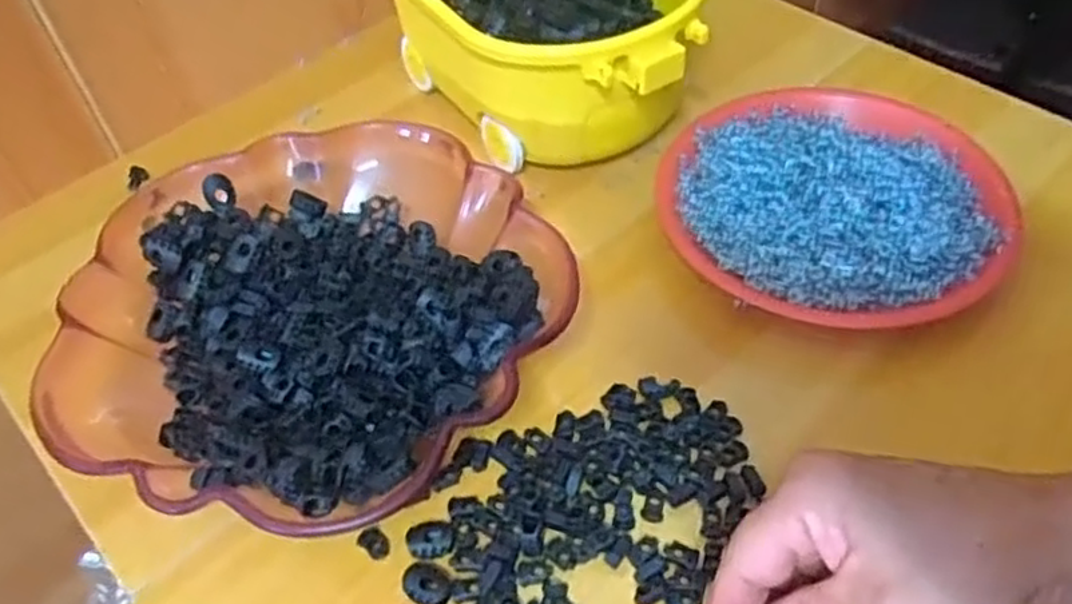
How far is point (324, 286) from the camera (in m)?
0.43
